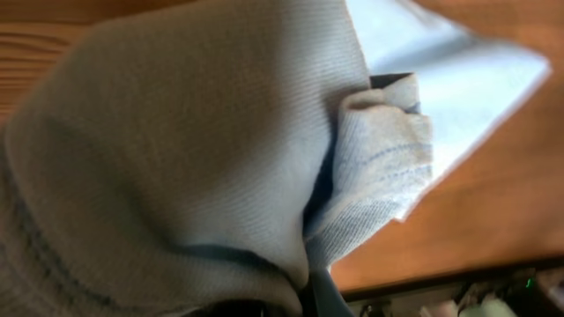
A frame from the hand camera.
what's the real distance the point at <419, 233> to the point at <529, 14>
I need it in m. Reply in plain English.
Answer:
Taking depth into account, the point at <419, 233> and the point at <529, 14> are 0.265 meters apart.
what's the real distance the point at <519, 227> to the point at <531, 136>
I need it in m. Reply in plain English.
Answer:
Taking depth into account, the point at <519, 227> and the point at <531, 136> are 0.181 meters apart.
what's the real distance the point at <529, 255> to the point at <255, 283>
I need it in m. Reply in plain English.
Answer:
Taking depth into account, the point at <529, 255> and the point at <255, 283> are 0.609 meters apart.
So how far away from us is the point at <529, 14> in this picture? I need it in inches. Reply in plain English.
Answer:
Along the camera's viewing axis, the point at <529, 14> is 9.2 inches out.
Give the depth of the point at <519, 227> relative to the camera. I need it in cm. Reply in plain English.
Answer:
Measured from the camera, the point at <519, 227> is 42.4 centimeters away.
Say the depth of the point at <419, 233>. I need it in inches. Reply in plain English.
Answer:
In camera coordinates, the point at <419, 233> has a depth of 15.0 inches.
